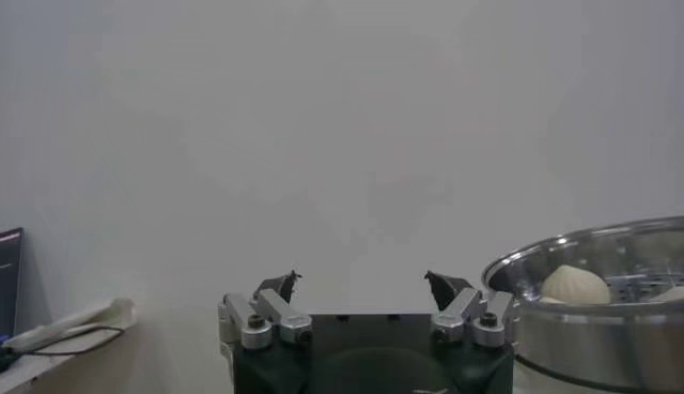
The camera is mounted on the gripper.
> For the log: distance between pixel (97, 269) and pixel (6, 255)?
a) 9.0 centimetres
b) 68.5 centimetres
c) 34.8 centimetres
d) 17.7 centimetres
d) 17.7 centimetres
> I'd like the distance from the camera to pixel (561, 376).
a) 15.1 centimetres
b) 32.0 centimetres
b) 32.0 centimetres
> Looking at this photo, what's the depth of pixel (97, 269)?
a) 47.1 centimetres
b) 73.1 centimetres
b) 73.1 centimetres
> How far away does pixel (415, 85) sit from the point where this was shot?
a) 33.5 centimetres
b) 68.9 centimetres
c) 16.3 centimetres
d) 141.6 centimetres
b) 68.9 centimetres
> What's the camera's distance to pixel (401, 176)?
a) 69.4 centimetres
b) 38.3 centimetres
a) 69.4 centimetres
> Range to pixel (263, 140)?
a) 116.0 centimetres
b) 314.9 centimetres
c) 70.4 centimetres
d) 191.2 centimetres
c) 70.4 centimetres
> Is pixel (652, 133) out past 150 centimetres from the camera?
a) Yes
b) No
b) No
